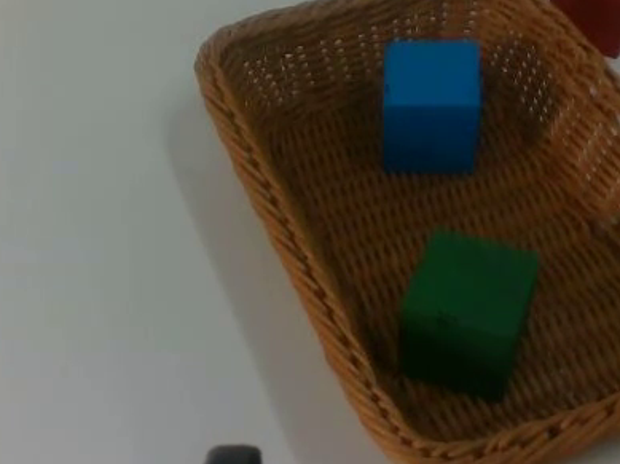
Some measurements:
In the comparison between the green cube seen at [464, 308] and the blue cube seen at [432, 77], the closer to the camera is the green cube.
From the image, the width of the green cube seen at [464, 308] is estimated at 2.0 inches.
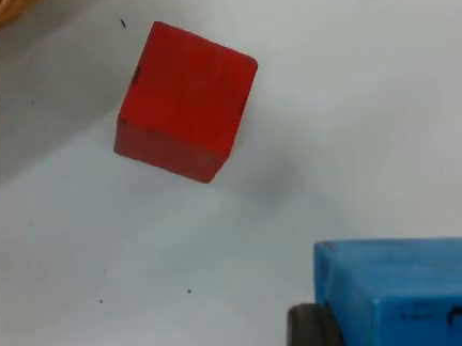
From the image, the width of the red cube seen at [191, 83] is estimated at 1.9 inches.
